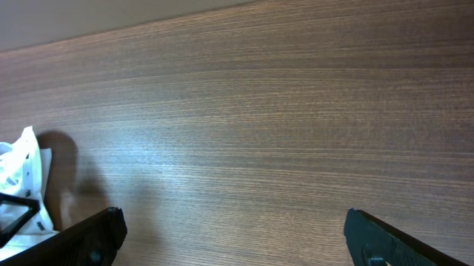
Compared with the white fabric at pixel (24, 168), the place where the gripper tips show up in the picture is lower.
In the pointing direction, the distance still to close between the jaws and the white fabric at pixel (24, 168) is 238 mm.
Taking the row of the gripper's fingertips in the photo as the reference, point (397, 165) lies above it.
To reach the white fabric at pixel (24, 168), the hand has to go left.
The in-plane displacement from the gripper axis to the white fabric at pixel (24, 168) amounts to 329 mm left and 134 mm down.
